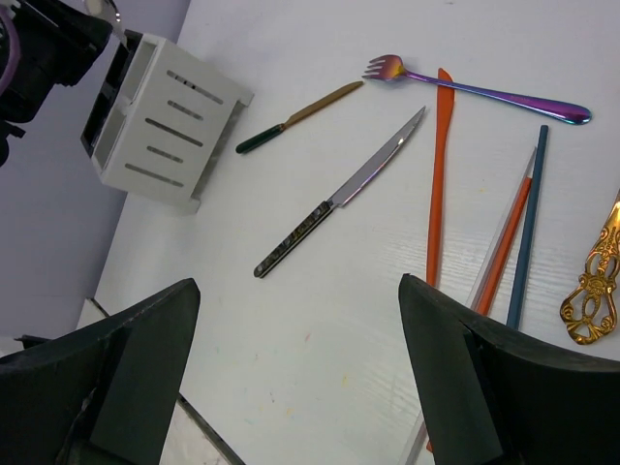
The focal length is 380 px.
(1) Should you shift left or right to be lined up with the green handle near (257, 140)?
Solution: left
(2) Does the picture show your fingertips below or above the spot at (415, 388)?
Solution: above
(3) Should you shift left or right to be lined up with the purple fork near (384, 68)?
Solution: right
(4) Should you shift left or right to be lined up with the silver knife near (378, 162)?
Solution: right
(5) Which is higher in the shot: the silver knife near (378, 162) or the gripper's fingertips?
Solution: the silver knife near (378, 162)
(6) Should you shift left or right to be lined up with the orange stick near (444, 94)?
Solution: right
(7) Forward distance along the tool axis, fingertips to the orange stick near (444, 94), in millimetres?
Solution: 199
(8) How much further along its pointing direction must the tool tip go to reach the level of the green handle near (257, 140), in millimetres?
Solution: 310
